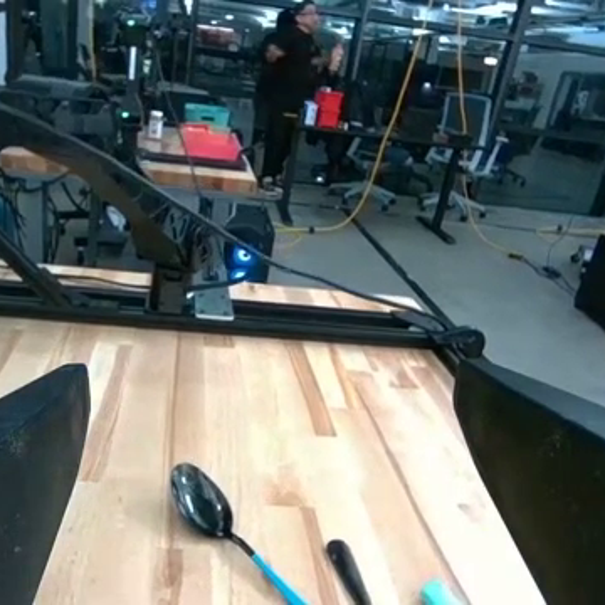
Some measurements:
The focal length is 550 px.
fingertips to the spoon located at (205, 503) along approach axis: 0.245 m
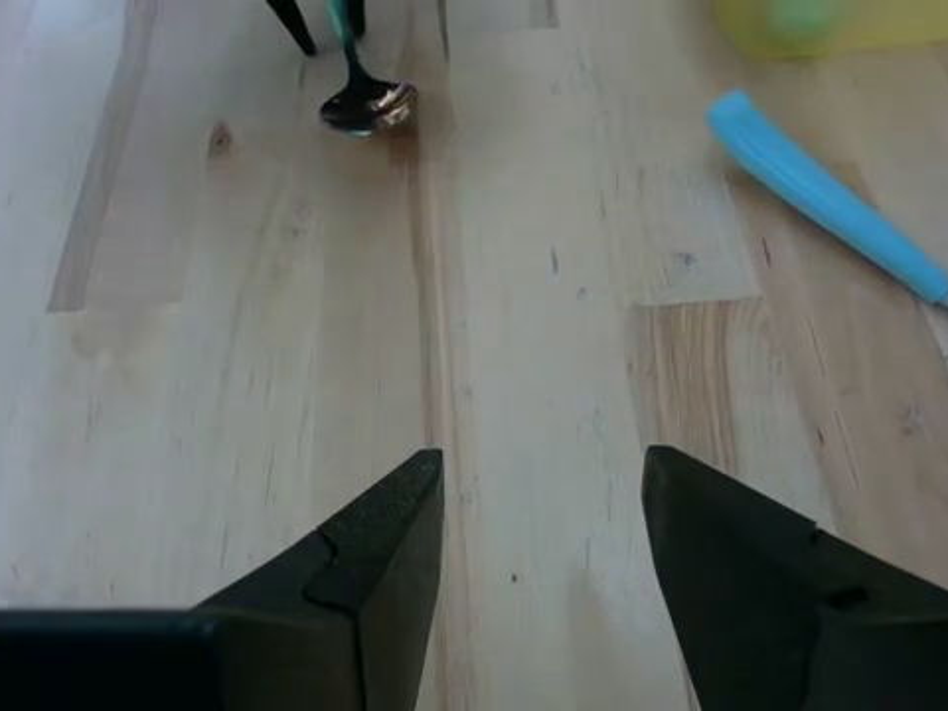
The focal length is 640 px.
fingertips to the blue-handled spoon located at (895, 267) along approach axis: 0.085 m
